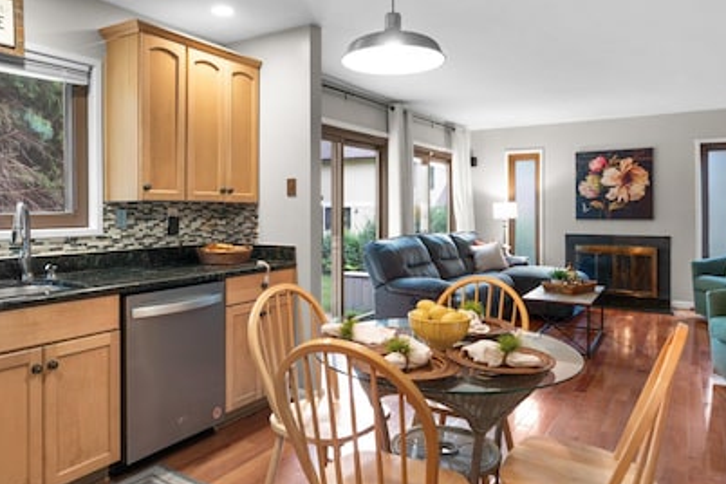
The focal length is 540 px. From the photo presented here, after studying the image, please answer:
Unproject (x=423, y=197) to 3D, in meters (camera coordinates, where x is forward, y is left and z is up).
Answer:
(7.08, -0.78, 0.59)

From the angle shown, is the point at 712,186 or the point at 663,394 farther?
the point at 712,186

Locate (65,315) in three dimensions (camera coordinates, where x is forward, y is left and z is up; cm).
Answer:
(223, 125, -30)

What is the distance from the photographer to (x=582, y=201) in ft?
24.1

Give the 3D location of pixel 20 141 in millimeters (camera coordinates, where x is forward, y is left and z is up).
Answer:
(2765, 1815, 534)

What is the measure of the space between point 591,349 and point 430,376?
12.6 ft

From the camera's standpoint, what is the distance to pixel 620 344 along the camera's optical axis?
17.2 ft

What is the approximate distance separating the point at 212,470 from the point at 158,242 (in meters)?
1.41

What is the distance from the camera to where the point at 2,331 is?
202cm

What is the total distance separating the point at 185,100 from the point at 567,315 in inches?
180

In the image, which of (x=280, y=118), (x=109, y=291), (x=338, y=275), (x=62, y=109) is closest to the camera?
(x=109, y=291)

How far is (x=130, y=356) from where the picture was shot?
2.51 m

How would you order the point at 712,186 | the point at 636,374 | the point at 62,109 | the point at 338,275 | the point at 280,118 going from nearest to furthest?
the point at 62,109 → the point at 280,118 → the point at 636,374 → the point at 338,275 → the point at 712,186

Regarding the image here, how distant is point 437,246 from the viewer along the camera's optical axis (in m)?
6.06

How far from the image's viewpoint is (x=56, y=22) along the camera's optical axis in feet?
9.03

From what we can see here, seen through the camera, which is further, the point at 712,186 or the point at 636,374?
the point at 712,186

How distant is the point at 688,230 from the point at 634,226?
588 mm

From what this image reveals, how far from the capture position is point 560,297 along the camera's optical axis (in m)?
4.98

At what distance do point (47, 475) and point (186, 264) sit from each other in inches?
57.1

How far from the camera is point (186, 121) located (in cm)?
310

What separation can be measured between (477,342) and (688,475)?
161 centimetres

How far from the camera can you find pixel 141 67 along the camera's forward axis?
284 centimetres
